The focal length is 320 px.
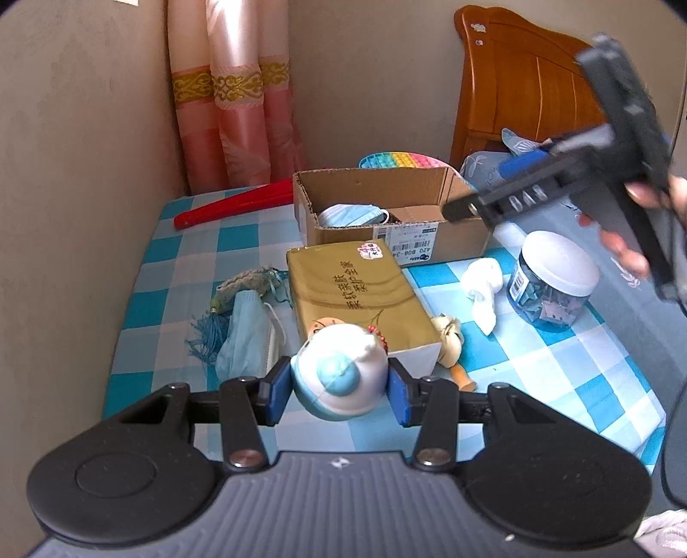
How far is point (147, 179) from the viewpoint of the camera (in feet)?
1.313

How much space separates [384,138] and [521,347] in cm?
109.5

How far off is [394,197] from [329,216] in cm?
12.8

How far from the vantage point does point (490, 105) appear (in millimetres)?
948

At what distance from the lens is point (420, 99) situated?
3.491ft

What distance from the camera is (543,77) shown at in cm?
90.7

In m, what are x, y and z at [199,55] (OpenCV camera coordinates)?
(-0.257, -0.431, 0.433)

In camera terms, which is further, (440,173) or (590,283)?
(440,173)

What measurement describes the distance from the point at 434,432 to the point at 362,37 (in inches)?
47.76

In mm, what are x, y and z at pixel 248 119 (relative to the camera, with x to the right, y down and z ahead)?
(-159, -295, 488)

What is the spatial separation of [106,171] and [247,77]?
0.941 ft

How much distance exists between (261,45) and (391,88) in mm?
710

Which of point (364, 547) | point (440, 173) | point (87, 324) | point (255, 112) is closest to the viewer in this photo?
point (364, 547)

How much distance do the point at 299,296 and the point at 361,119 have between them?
3.493 ft

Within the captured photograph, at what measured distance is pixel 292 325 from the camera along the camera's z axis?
30.2 cm

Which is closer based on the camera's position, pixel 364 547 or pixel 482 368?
pixel 364 547

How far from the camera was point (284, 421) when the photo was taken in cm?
23.0

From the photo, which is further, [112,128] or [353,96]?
[353,96]

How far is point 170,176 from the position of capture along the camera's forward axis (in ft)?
1.675

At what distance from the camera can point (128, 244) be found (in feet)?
1.089

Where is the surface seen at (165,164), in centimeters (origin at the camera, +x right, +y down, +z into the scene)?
(-30.9, -22.1, 47.7)

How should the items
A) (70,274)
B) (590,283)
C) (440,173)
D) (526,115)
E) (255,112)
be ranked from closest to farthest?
(70,274)
(590,283)
(440,173)
(255,112)
(526,115)

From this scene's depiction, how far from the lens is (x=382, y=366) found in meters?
0.124
